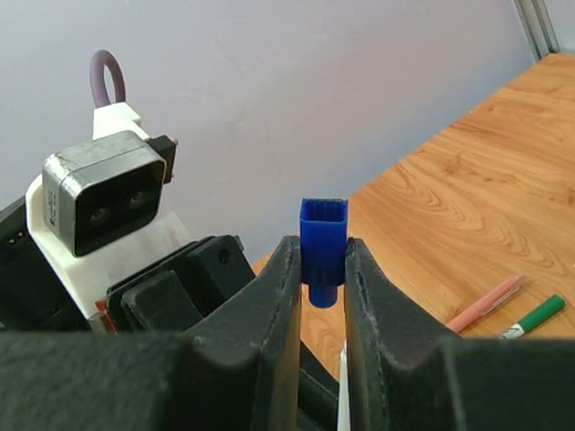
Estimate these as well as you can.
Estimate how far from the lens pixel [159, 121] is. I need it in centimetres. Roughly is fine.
~71 centimetres

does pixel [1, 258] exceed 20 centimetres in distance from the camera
yes

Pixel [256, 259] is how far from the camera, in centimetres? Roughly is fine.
~83 centimetres

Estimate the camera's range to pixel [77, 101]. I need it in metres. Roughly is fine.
~0.67 metres

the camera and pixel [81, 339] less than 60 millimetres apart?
yes

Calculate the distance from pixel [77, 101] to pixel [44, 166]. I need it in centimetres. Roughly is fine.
~53 centimetres

